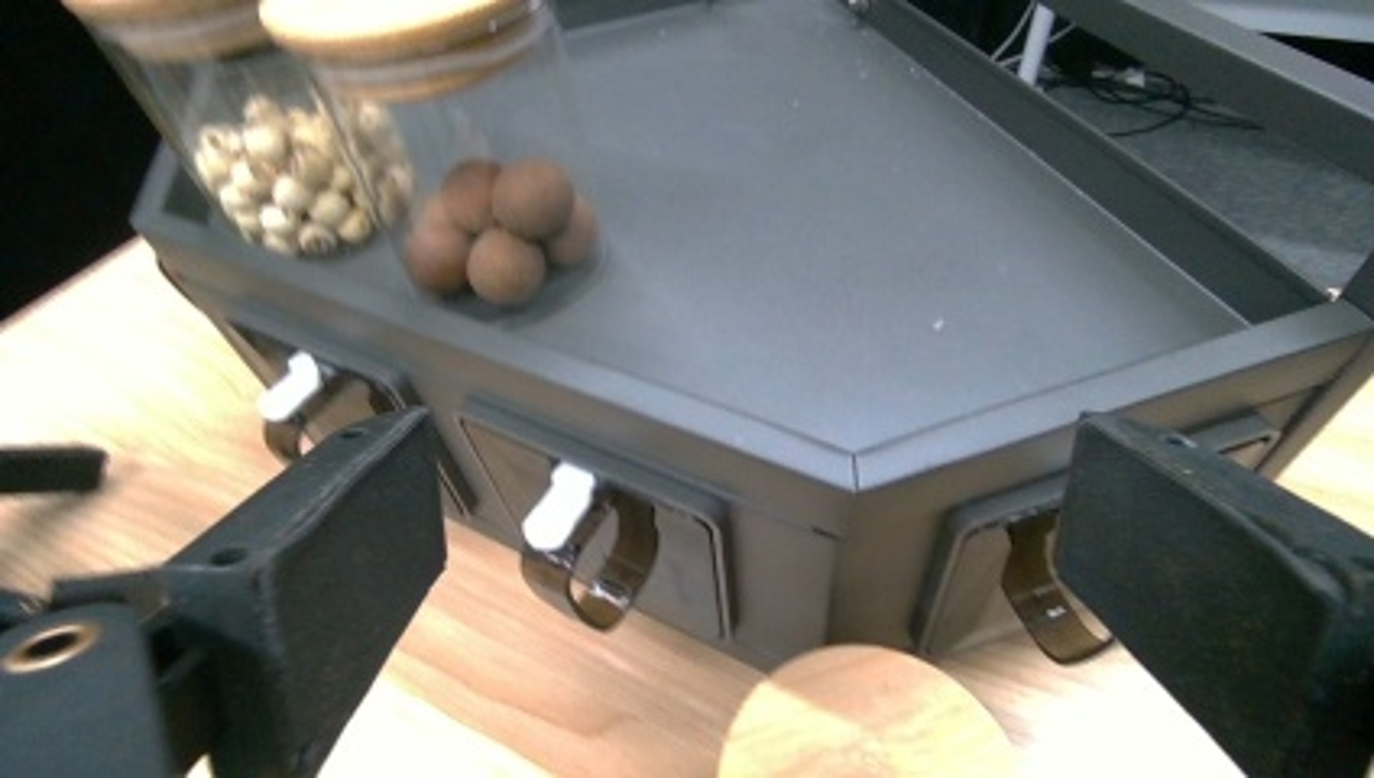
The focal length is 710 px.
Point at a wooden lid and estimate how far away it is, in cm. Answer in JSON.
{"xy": [860, 718], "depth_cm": 16.1}
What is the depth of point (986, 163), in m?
0.24
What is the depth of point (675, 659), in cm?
26.1
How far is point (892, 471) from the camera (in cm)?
14.1
